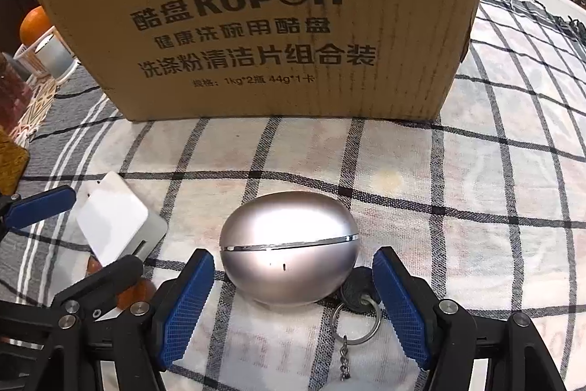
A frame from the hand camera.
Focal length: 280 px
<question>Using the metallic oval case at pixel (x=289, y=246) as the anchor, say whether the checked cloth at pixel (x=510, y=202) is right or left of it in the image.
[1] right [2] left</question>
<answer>[1] right</answer>
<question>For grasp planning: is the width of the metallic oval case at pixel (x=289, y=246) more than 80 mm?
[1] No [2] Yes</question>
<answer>[1] No</answer>
